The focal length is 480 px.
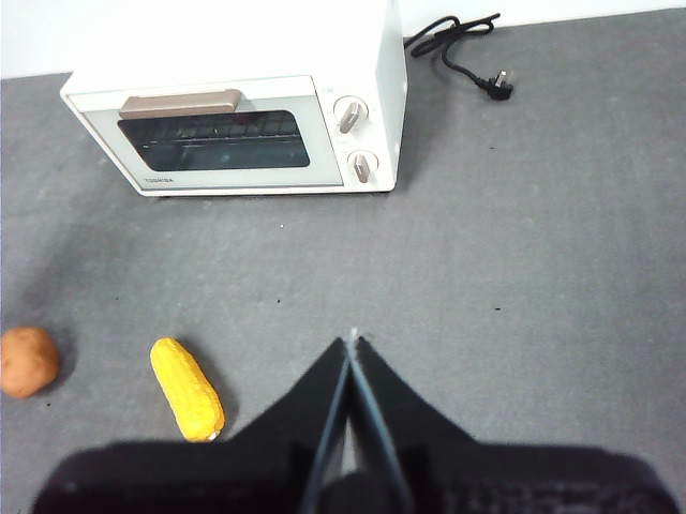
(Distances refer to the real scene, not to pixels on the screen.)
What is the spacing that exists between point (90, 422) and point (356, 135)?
1.388ft

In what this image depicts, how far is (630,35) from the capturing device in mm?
727

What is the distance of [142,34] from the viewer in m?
0.576

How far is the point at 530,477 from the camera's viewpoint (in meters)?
0.054

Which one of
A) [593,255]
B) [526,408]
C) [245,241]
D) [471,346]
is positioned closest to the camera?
[526,408]

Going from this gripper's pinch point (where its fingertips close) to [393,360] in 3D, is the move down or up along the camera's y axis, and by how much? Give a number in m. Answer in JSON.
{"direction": "down", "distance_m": 0.083}

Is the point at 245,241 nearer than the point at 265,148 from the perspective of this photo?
No

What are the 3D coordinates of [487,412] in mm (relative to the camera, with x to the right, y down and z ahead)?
(127, 149, 456)

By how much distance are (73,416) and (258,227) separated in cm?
30.0

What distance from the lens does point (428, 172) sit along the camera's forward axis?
644 mm

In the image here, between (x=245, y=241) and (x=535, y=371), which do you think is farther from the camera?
(x=245, y=241)

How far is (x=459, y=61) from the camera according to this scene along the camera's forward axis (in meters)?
0.767

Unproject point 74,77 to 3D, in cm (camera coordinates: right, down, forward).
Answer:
(-31.3, -20.1, 54.8)

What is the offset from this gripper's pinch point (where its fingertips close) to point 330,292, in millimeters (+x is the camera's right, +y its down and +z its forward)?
(-24, 18, 428)

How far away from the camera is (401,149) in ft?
2.225

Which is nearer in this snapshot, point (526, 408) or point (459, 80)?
point (526, 408)

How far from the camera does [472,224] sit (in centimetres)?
58.3

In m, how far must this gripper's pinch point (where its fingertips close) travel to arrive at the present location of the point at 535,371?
0.390

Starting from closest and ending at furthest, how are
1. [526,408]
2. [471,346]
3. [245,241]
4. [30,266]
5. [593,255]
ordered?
[526,408]
[471,346]
[593,255]
[245,241]
[30,266]

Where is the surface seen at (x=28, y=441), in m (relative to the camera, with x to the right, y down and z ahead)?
(-0.348, 0.201, 0.521)

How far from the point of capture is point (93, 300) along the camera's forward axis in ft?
2.032

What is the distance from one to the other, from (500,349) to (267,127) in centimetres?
35.0

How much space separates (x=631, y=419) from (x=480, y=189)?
0.305 m

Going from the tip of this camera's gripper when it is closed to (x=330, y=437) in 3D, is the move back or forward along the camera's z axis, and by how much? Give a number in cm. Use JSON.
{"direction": "back", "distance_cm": 4.0}

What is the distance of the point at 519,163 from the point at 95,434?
586 mm

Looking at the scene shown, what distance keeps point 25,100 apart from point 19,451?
28.34 inches

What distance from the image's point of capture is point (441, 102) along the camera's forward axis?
2.362 ft
